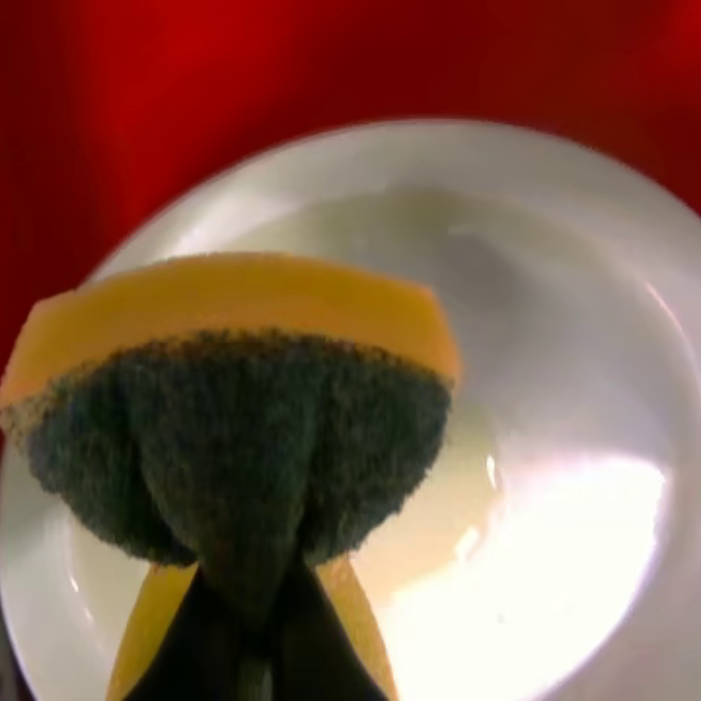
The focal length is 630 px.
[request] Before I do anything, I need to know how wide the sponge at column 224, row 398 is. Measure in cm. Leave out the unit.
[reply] 5.2
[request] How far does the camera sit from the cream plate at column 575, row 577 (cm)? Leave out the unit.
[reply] 17.3
